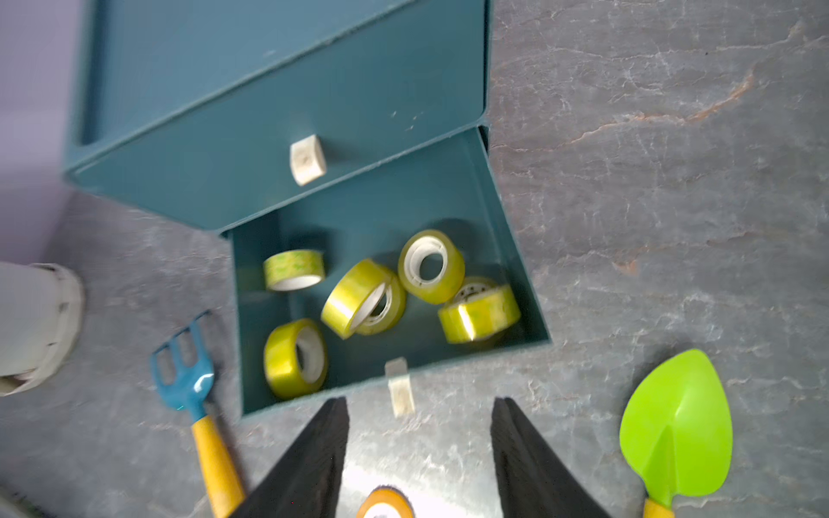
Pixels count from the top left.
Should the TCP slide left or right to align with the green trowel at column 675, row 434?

Right.

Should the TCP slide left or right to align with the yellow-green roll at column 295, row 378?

Left.

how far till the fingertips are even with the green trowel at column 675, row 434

Approximately 8.3 centimeters.

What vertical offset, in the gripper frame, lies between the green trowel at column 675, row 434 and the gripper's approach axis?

13.4 centimeters down.

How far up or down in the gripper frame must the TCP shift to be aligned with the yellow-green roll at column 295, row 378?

6.8 centimeters down.

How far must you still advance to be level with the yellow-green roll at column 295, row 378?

Approximately 7.4 centimeters.

